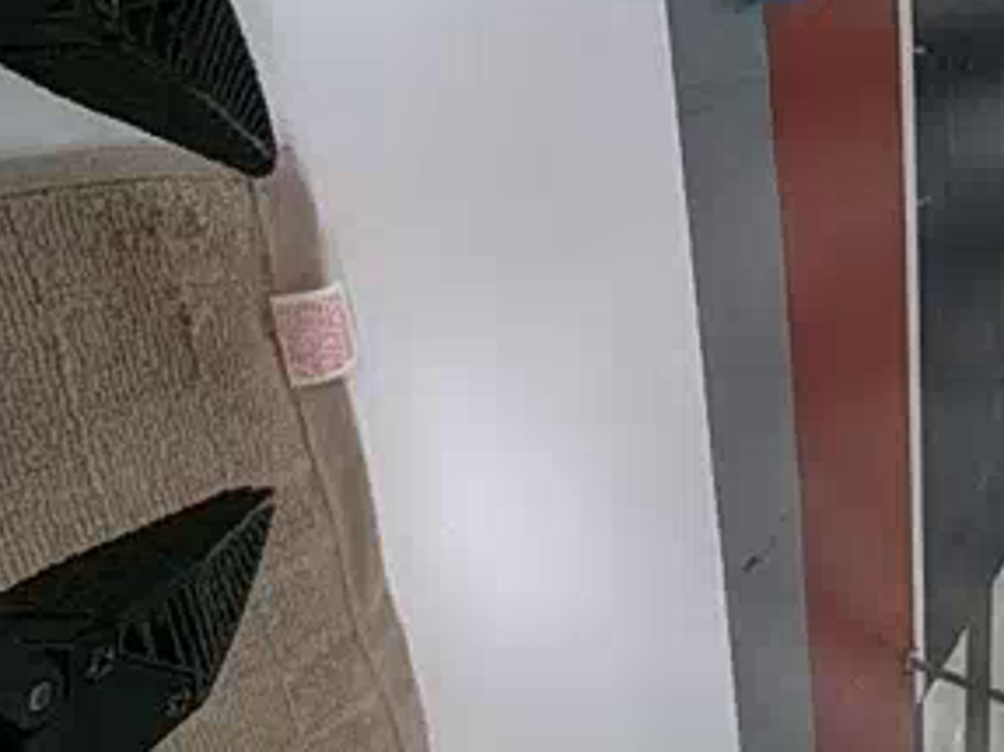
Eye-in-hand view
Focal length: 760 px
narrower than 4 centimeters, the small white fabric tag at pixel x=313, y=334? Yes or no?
Yes
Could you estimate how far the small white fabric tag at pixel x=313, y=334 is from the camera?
Around 21.6 centimeters
